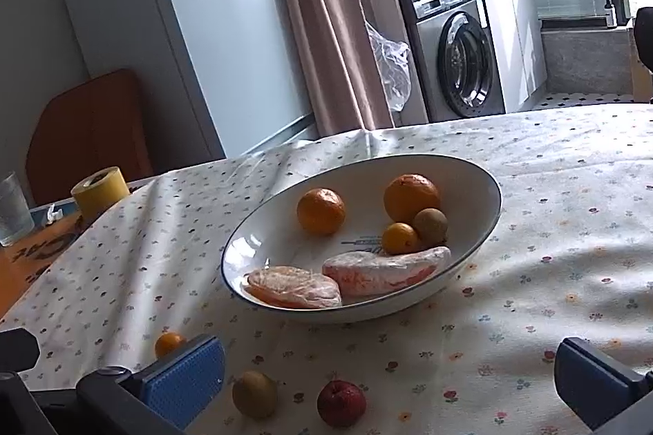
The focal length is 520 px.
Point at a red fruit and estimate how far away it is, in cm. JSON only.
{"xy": [341, 403], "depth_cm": 25.4}
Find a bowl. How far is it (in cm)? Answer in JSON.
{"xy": [479, 203], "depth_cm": 37.3}
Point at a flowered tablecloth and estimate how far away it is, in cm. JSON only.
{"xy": [613, 244], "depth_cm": 32.9}
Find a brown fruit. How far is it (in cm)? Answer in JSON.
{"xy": [255, 394], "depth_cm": 26.7}
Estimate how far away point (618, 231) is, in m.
0.343
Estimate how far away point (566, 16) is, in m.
2.727
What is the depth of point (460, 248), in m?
0.352
